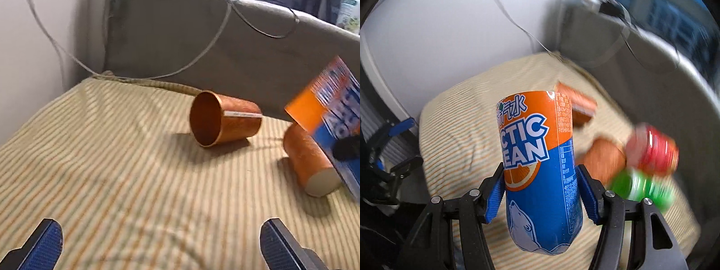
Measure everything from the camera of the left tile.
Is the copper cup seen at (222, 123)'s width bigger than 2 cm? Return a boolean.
true
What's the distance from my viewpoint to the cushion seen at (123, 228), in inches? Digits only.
8.8
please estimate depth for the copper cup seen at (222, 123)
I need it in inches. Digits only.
12.1
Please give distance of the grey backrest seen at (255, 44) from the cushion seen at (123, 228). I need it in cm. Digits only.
40.1
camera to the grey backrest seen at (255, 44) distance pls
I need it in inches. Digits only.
17.8
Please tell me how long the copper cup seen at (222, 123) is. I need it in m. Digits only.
0.097
